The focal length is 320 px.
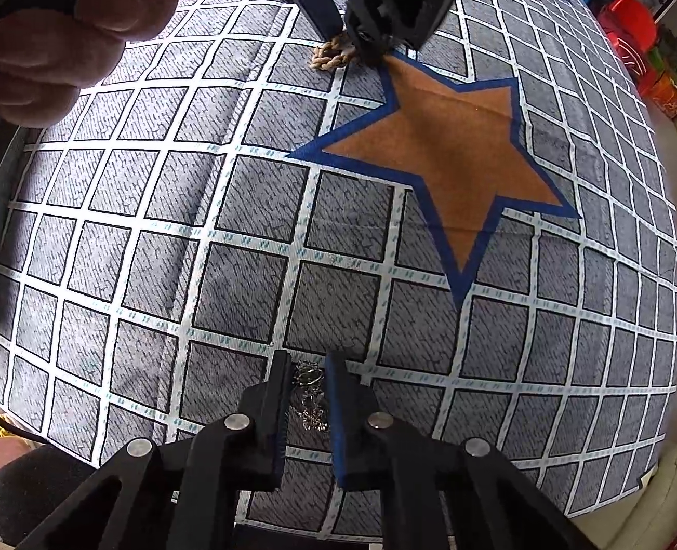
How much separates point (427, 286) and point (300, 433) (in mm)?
73

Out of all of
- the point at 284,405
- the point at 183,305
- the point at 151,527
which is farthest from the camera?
the point at 183,305

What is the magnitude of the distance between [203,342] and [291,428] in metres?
0.045

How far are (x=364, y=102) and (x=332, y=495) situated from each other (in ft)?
0.546

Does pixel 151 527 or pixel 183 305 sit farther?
pixel 183 305

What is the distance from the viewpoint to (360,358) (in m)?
0.113

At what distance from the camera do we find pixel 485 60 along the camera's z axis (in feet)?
0.481

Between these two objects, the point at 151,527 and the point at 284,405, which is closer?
the point at 151,527

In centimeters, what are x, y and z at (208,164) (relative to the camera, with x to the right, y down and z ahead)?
(-5.3, -4.6, 11.8)

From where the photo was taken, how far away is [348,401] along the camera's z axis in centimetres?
8.9

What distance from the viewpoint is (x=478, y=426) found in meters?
0.114

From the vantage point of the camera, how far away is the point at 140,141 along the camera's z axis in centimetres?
11.8

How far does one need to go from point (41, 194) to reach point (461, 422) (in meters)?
0.228

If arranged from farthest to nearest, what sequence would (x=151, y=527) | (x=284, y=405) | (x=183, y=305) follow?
1. (x=183, y=305)
2. (x=284, y=405)
3. (x=151, y=527)

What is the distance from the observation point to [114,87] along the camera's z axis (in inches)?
4.77

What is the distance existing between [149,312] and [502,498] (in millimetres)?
131

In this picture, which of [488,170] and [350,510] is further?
[488,170]

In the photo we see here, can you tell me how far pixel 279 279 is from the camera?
0.114m

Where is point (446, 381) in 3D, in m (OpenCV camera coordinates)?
(0.043, 0.041, 0.115)

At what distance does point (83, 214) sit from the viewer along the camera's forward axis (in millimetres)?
109

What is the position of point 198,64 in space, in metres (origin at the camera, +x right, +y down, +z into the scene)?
(-0.069, -0.109, 0.127)

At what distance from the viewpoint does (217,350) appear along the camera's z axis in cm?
10.8

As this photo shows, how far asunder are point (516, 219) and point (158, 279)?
0.507 feet
